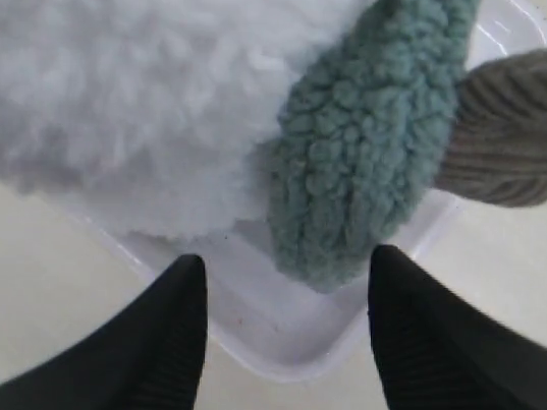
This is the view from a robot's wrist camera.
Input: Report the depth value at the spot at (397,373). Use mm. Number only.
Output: 101
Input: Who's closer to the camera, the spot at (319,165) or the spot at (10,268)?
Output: spot at (319,165)
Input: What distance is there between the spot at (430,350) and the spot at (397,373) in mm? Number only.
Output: 21
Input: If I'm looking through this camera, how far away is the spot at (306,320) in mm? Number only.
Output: 222
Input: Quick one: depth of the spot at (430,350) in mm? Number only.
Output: 82
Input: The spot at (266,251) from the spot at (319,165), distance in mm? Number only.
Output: 114
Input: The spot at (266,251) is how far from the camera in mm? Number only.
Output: 220
